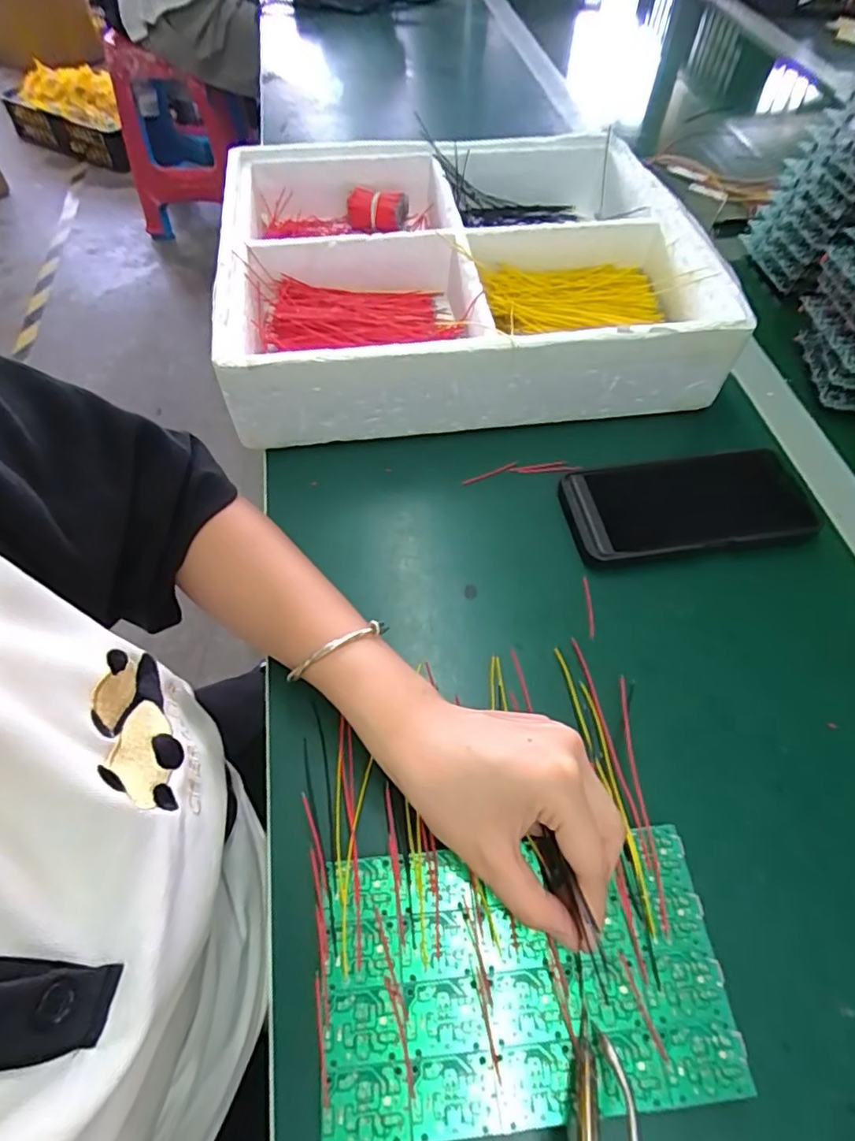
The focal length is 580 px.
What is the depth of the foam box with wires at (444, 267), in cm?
50.6
